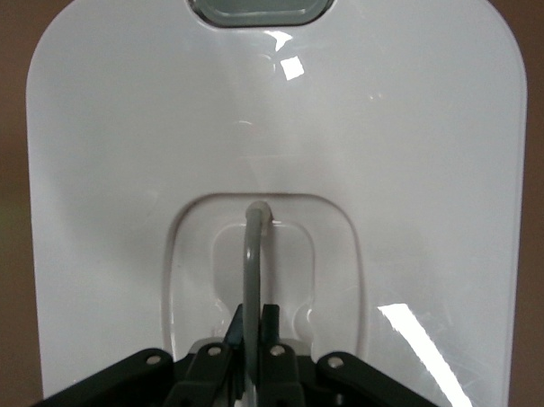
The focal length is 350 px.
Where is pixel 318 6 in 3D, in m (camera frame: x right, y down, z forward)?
(0.020, -0.084, 0.148)

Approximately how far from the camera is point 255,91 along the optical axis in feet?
0.51

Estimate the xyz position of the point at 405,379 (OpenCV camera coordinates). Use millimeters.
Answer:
(65, 85, 166)

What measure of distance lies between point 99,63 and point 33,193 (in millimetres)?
71

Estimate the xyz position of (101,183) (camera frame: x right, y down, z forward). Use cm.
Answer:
(-8.1, -0.9, 16.6)

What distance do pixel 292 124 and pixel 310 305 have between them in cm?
8.4

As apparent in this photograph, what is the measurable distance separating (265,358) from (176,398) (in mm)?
33

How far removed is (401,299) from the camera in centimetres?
16.0

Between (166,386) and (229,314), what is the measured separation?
61 millimetres

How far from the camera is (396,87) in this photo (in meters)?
0.15

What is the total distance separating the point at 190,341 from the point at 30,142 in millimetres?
124

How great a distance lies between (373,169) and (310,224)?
37 millimetres

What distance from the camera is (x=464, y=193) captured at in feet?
0.50

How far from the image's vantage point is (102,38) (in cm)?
15.8

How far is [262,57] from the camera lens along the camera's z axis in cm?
15.3

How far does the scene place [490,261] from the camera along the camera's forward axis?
0.15 m

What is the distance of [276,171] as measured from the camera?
0.520ft

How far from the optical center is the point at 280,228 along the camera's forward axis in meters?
0.16

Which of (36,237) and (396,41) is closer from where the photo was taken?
(396,41)

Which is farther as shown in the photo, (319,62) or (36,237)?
(36,237)
